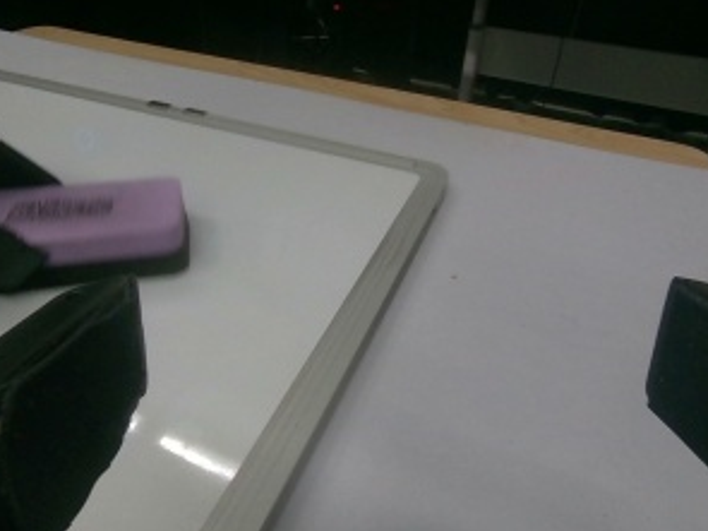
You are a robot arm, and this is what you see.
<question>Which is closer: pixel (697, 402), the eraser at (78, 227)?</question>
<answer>pixel (697, 402)</answer>
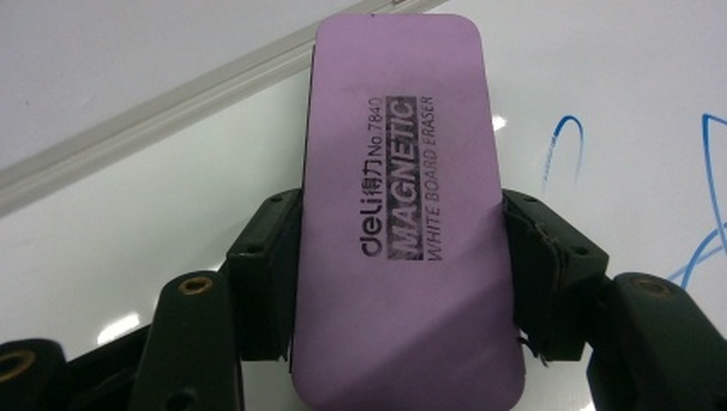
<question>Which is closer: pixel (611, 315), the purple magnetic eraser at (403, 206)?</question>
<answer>pixel (611, 315)</answer>
